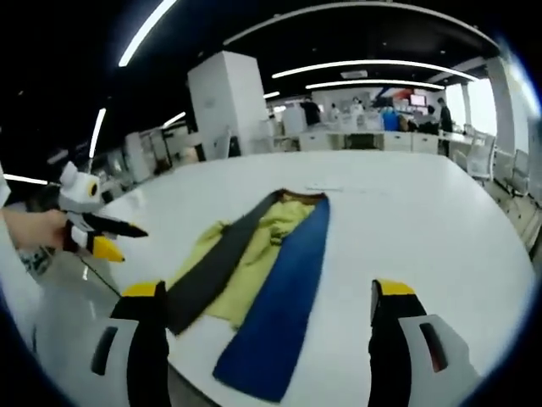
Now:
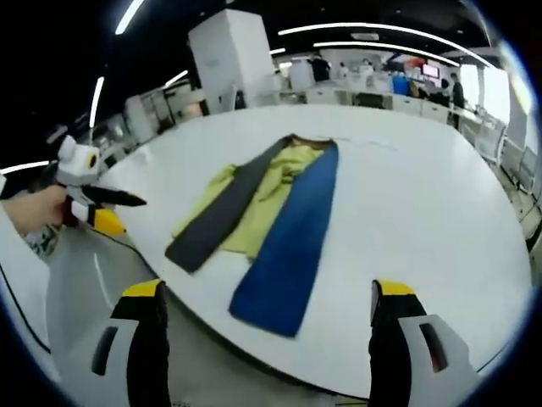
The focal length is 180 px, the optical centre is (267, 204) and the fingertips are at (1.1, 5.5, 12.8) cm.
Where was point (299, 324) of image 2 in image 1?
[286, 388]
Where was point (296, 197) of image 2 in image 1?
[285, 259]
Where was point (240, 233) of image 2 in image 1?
[226, 298]
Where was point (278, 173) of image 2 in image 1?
[266, 233]
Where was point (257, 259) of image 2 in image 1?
[241, 327]
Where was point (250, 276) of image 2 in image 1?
[234, 344]
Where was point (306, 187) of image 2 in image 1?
[296, 248]
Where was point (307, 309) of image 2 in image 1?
[294, 376]
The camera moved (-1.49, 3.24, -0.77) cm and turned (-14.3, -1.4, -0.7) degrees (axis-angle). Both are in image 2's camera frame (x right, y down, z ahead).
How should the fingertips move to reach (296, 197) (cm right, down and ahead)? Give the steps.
In image 1: (285, 259)
Lens distortion: too large to triangulate
Depth by eye: about 28.0 cm
Right of the camera = (x - centre x) * depth / focal length = (296 - 267) * 28.0 / 180 = 4.5 cm
Down from the camera = (y - centre y) * depth / focal length = (197 - 204) * 28.0 / 180 = -1.1 cm
Offset = (right, down, depth) - fingertips = (4.5, -1.1, 28.0) - (1.1, 5.5, 12.8) = (3.4, -6.6, 15.2) cm
Between the fingers? no
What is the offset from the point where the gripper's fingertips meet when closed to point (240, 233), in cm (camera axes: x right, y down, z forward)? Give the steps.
In image 1: (226, 298)
Lens distortion: too large to triangulate
Depth by eye: about 28.3 cm
Right of the camera: about -4.3 cm
Down from the camera: about 4.7 cm
Offset = (right, down, depth) - fingertips = (-4.3, 4.7, 28.3) - (1.1, 5.5, 12.8) = (-5.4, -0.8, 15.5) cm
Between the fingers? no
